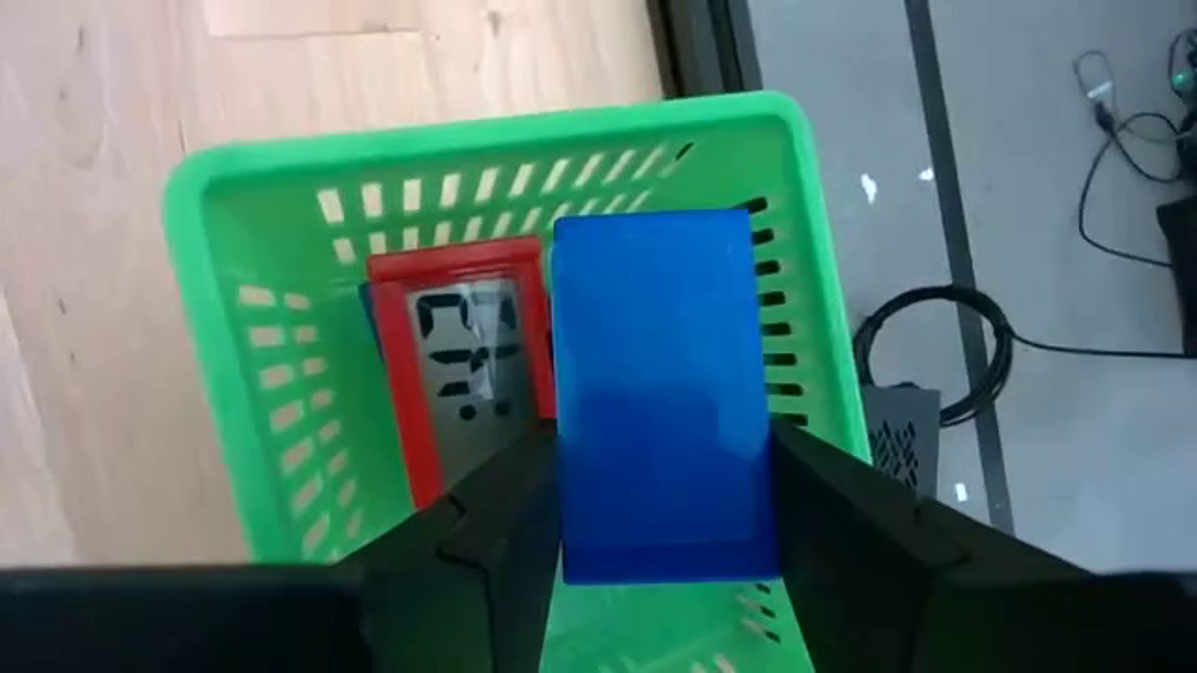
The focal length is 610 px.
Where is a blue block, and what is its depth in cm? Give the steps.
Location: (663, 412)
Edges: (654, 213), (671, 581)
Apparent span = sqrt((671 - 654)^2 + (581 - 213)^2) = 368 px
Real span: about 5.8 cm
Depth = focal length * real span / apparent span = 610 * 5.8 / 368 = 9.6 cm
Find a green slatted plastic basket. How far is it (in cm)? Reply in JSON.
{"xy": [285, 206], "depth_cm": 10.2}
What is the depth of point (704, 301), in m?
0.098
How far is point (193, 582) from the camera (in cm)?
3.5
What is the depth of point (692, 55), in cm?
16.5
